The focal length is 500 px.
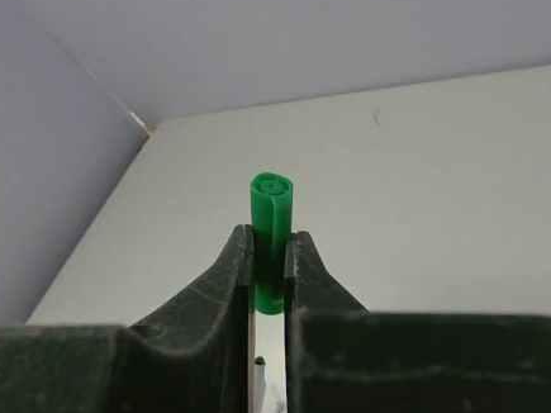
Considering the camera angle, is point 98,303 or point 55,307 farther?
point 55,307

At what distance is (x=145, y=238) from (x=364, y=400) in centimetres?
75.3

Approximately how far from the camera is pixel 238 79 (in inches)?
31.29

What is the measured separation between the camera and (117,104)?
3.173 ft

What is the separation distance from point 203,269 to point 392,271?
10.12 inches

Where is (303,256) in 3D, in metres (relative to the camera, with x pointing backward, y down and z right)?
(-0.119, 0.012, 0.007)

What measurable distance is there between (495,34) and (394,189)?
0.732 feet

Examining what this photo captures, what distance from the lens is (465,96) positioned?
602 mm

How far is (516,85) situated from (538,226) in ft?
0.672

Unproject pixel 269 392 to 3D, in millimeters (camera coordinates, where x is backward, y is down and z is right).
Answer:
(-492, 179, -6)

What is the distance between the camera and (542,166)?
48.9 centimetres

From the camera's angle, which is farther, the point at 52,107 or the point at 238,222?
the point at 52,107

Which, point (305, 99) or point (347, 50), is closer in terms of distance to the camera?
point (347, 50)

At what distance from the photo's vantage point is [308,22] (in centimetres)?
65.2

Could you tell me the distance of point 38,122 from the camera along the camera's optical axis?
84.7 centimetres

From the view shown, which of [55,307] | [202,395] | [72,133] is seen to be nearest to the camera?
[202,395]

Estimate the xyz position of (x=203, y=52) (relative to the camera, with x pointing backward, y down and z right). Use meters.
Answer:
(-0.772, -0.241, -0.113)

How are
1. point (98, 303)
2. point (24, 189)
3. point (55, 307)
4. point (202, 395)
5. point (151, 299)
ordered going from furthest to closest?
point (24, 189) → point (55, 307) → point (98, 303) → point (151, 299) → point (202, 395)

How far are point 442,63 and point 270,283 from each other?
1.858 feet

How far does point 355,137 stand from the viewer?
25.99 inches

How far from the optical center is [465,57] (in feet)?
2.008

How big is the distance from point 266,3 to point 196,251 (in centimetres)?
34.5

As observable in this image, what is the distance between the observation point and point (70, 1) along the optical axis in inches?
30.76
